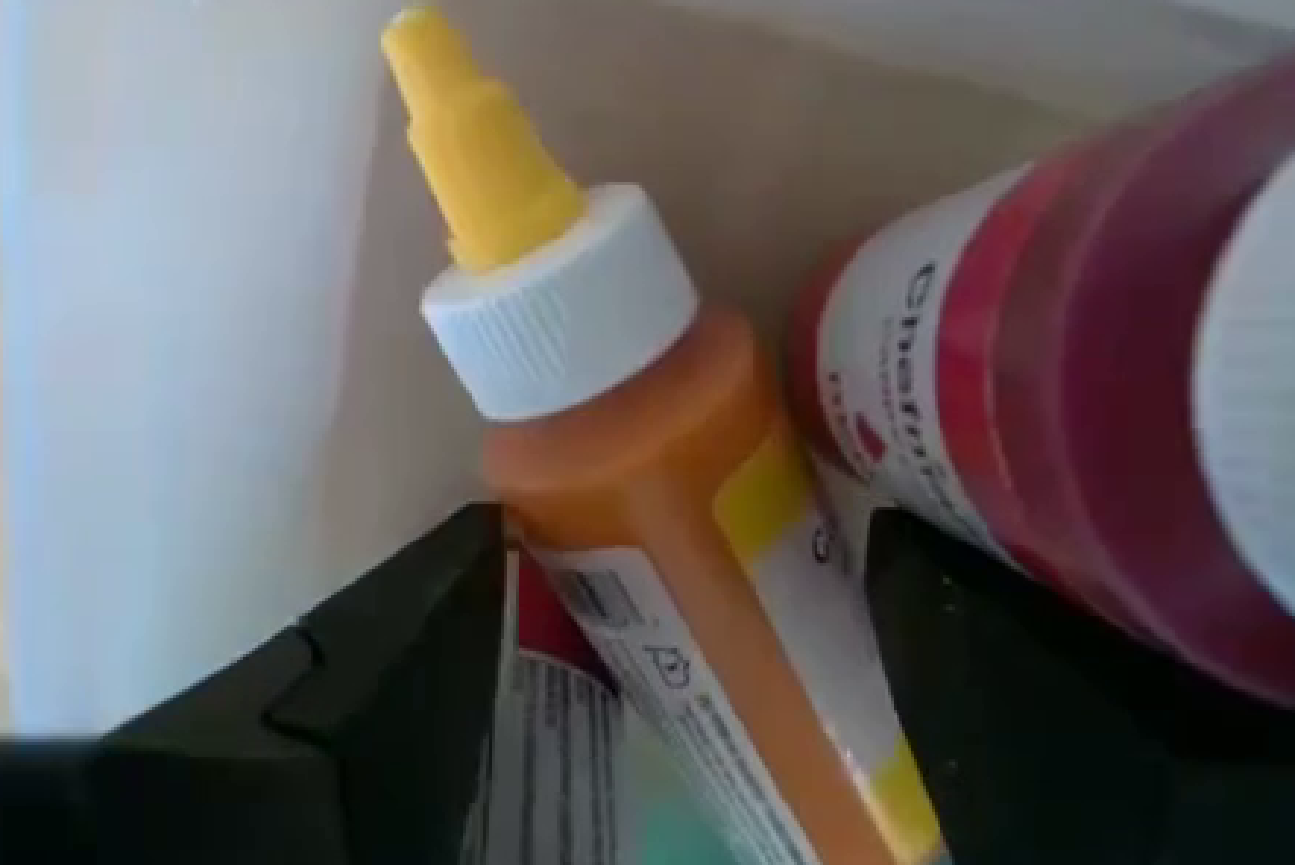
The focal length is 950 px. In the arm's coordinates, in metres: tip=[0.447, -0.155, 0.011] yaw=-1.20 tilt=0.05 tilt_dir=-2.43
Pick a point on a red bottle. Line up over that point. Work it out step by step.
Red bottle: at (1141, 367)
Where the gripper would land: (701, 549)
Gap right in the image ≈ 0.021 m
Gap up in the image ≈ 0.039 m
Image right, in the arm's axes = (cos(yaw), sin(yaw)) = (cos(-1.20), sin(-1.20)) = (0.362, -0.932)
Image up, in the arm's axes = (-sin(yaw), cos(yaw)) = (0.932, 0.362)
Move = gap right · image right + gap up · image up = 0.021 · (0.362, -0.932) + 0.039 · (0.932, 0.362) = (0.044, -0.005) m
New position = tip + move = (0.447, -0.155) + (0.044, -0.005) = (0.491, -0.160) m
Length of the move = √(0.044² + (-0.005)²) = 0.044 m
Lined up before moving (within 0.02 m)? 0.044 ≥ 0.02, so no
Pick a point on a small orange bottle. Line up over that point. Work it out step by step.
Small orange bottle: at (643, 479)
Where the gripper would land: (701, 549)
Gap right in the image ≈ -0.007 m
Gap up in the image ≈ 0.017 m
Image right, in the arm's axes = (cos(yaw), sin(yaw)) = (cos(-1.20), sin(-1.20)) = (0.362, -0.932)
Image up, in the arm's axes = (-sin(yaw), cos(yaw)) = (0.932, 0.362)
Move = gap right · image right + gap up · image up = -0.007 · (0.362, -0.932) + 0.017 · (0.932, 0.362) = (0.013, 0.013) m
New position = tip + move = (0.447, -0.155) + (0.013, 0.013) = (0.460, -0.142) m
Length of the move = √(0.013² + 0.013²) = 0.018 m
Lined up before moving (within 0.02 m)? 0.018 < 0.02, so yes
